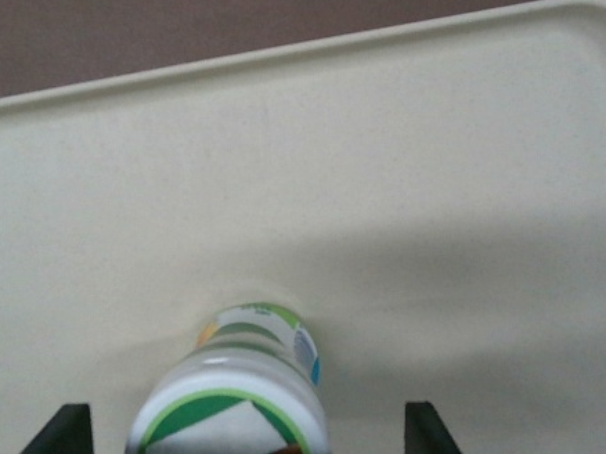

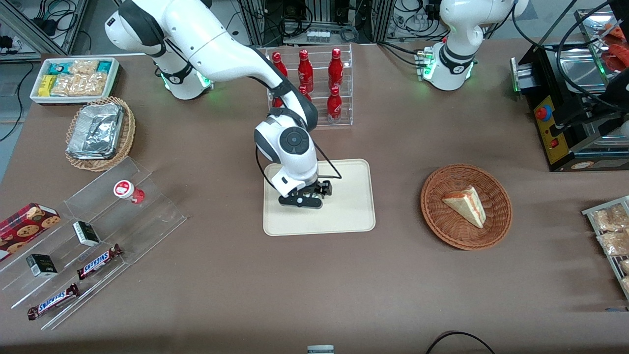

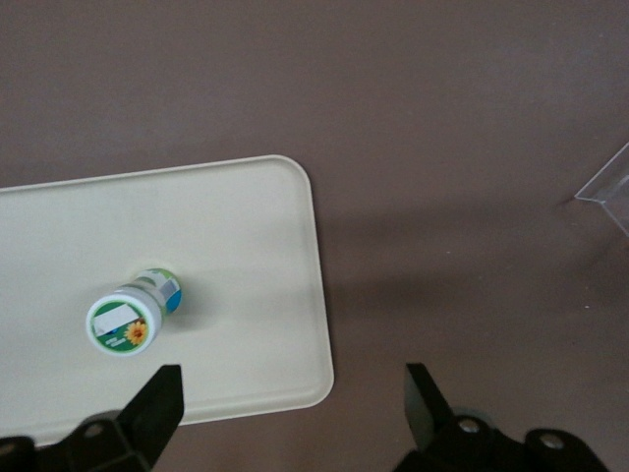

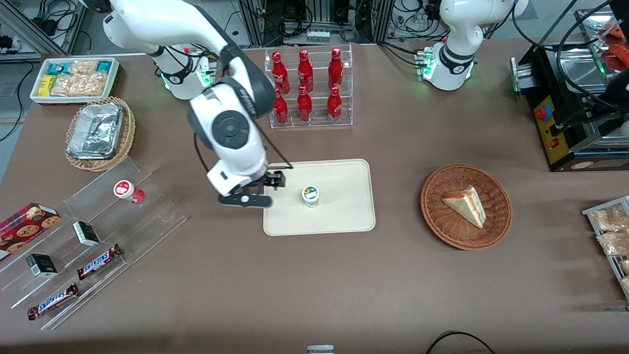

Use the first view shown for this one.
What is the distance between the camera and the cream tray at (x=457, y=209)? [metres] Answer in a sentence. Seen from the camera, the cream tray at (x=457, y=209) lies at a depth of 0.214 m.
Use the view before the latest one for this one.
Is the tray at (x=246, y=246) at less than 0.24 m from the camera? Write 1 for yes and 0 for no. 0
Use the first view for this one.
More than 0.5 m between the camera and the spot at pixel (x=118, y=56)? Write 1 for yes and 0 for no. 0
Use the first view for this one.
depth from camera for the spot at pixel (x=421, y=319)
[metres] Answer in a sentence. The spot at pixel (x=421, y=319) lies at roughly 0.218 m from the camera.
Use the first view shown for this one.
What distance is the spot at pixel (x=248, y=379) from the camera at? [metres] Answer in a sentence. The camera is separated from the spot at pixel (x=248, y=379) by 0.137 m.
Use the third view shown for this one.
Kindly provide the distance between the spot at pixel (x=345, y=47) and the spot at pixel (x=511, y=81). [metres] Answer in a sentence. The 3D distance between the spot at pixel (x=345, y=47) and the spot at pixel (x=511, y=81) comes to 0.165 m.
